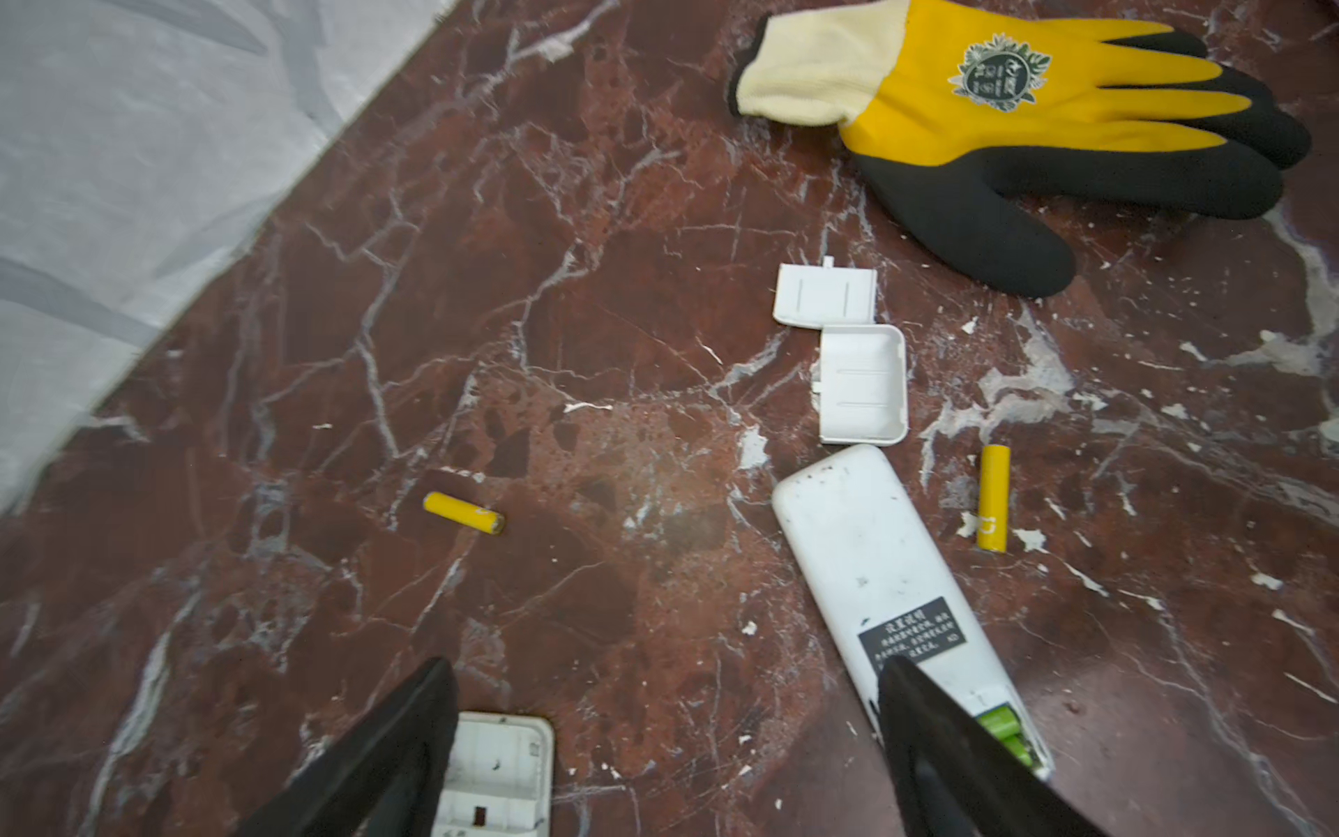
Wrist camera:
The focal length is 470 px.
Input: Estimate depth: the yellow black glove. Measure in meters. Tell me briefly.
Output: 0.223 meters from the camera.
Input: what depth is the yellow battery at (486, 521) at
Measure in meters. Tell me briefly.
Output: Maybe 0.243 meters.
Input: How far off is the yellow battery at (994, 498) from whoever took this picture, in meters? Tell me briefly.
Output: 0.202 meters.
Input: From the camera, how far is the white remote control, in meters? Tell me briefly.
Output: It's 0.194 meters away.
